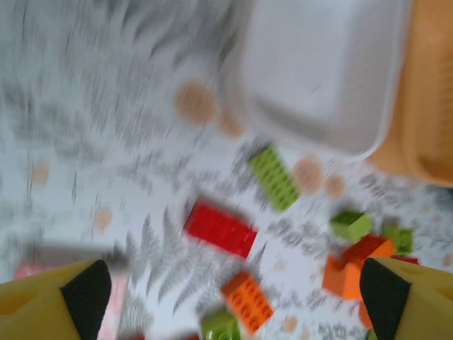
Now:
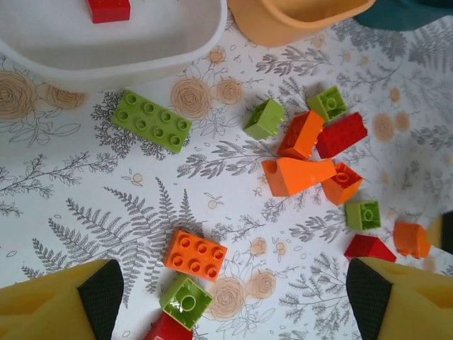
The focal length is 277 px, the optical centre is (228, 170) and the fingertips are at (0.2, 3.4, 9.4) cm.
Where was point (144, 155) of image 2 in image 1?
[254, 199]
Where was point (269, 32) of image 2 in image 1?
[387, 160]
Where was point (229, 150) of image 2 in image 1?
[310, 231]
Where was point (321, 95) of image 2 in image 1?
[398, 230]
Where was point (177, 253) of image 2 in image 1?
[240, 294]
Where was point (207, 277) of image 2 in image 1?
[250, 329]
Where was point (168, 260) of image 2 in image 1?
[229, 296]
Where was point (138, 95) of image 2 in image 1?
[278, 154]
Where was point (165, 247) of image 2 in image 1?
[226, 282]
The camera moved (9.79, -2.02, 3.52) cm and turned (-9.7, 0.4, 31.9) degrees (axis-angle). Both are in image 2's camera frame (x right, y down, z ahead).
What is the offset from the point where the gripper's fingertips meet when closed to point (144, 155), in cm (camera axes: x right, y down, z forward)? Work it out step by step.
Match in image 1: (254, 199)
Lens distortion: small
Without the rotation = (254, 199) rotated by (9.7, -0.4, -31.9) degrees = (251, 137)
Disparity in x = 251 - 144 = 107 px
Pixels from centre = 251 - 228 = 23 px
Depth = (focal length * move right - pixels from centre * move ahead) / disparity = (277 * 9.79 - 23 * 3.52) / 107 = (2711.83 - 80.96) / 107 = 2630.87 / 107 = 24.6 cm
Right of the camera = (x - centre x) * depth / focal length = (144 - 228) * 24.6 / 277 = -7.5 cm
Down from the camera = (y - centre y) * depth / focal length = (155 - 170) * 24.6 / 277 = -1.3 cm
From the fingertips = (right, down, depth) - fingertips = (-7.5, -1.3, 24.6) - (0.2, 3.4, 9.4) = (-7.7, -4.7, 15.2) cm
Between the fingers? no
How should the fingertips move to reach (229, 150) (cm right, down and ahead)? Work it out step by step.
Match in image 1: (310, 231)
Lens distortion: small
Without the rotation = (310, 231) rotated by (9.7, -0.4, -31.9) degrees = (314, 134)
Disparity in x = 314 - 229 = 85 px
Pixels from centre = 314 - 228 = 86 px
Depth = (focal length * move right - pixels from centre * move ahead) / disparity = (277 * 9.79 - 86 * 3.52) / 85 = (2711.83 - 302.72) / 85 = 2409.11 / 85 = 28.3 cm
Right of the camera = (x - centre x) * depth / focal length = (229 - 228) * 28.3 / 277 = 0.1 cm
Down from the camera = (y - centre y) * depth / focal length = (150 - 170) * 28.3 / 277 = -2.0 cm
From the fingertips = (right, down, depth) - fingertips = (0.1, -2.0, 28.3) - (0.2, 3.4, 9.4) = (-0.1, -5.4, 18.9) cm
Between the fingers? no
